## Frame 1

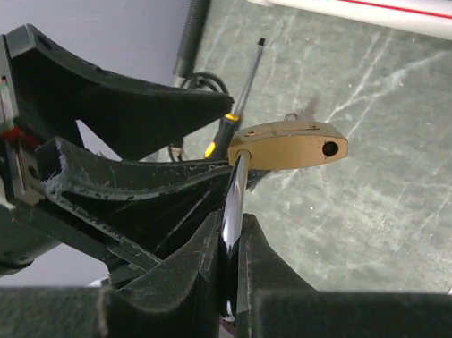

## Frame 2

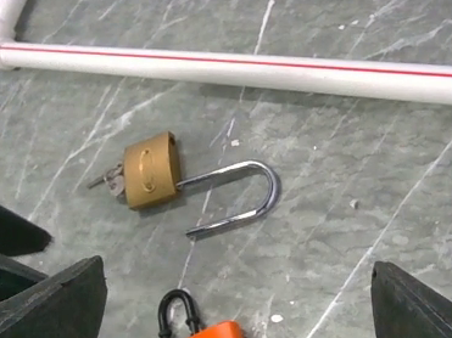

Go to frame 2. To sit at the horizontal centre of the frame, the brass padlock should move right.
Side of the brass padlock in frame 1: right.
